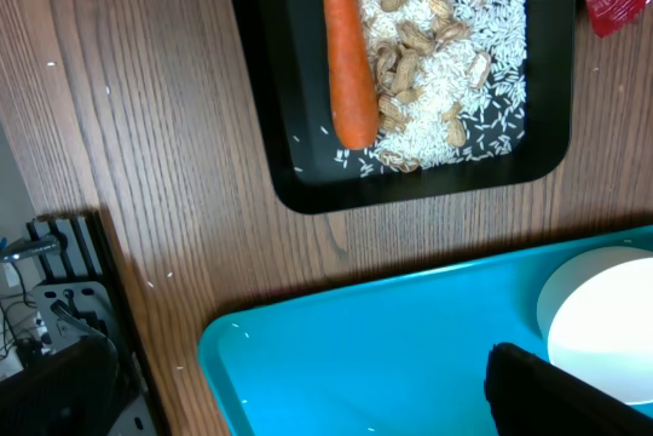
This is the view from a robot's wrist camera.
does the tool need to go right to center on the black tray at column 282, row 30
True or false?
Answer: False.
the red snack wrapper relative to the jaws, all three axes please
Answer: 17.5 cm to the right; 7.5 cm up; 17.7 cm forward.
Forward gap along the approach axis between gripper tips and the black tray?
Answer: 22.4 cm.
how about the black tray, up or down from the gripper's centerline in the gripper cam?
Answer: Up.
